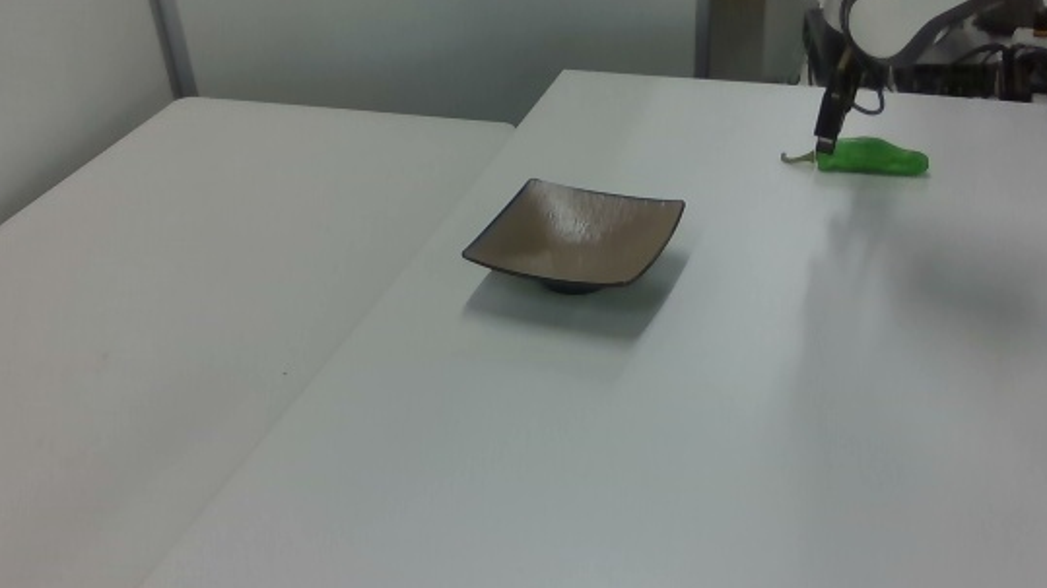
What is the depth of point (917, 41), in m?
1.152
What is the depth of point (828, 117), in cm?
138.1
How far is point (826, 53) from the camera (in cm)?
136.5
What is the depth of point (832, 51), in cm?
135.3
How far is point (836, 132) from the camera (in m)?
1.391
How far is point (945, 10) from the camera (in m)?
1.111
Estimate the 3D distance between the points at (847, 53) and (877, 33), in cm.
18.0
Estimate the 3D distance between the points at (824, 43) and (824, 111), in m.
0.076
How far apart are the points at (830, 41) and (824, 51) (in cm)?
1.9
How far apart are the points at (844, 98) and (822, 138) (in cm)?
7.8
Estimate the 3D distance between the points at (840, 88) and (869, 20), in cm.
20.9
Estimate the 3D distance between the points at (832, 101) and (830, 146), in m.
0.080
